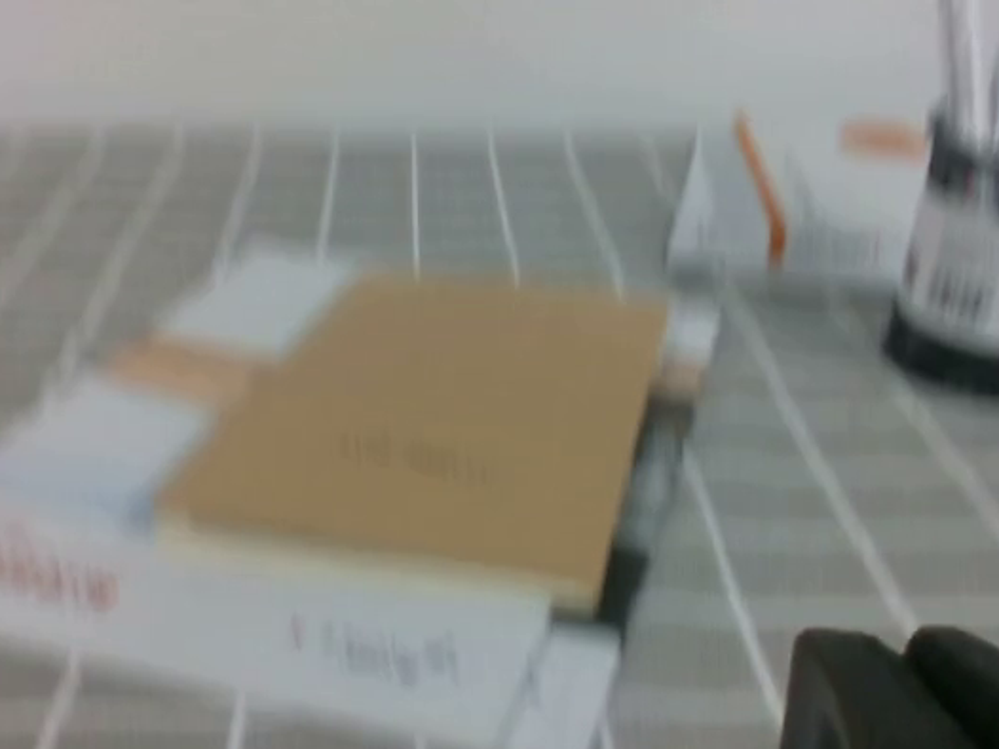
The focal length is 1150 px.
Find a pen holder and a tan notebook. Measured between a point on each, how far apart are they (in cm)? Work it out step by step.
Pen holder: at (986, 305), depth ≈ 44.1 cm
Tan notebook: at (435, 428), depth ≈ 40.8 cm
Offset in the image plane ≈ 21.4 cm
Depth offset = 44.1 - 40.8 = 3.3 cm
Straight-line distance = sqrt(offset in the image plane^2 + depth offset^2) = sqrt(21.4^2 + 3.3^2) = 21.7 cm
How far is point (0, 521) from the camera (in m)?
0.377
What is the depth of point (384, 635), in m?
0.331
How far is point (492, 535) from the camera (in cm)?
35.5
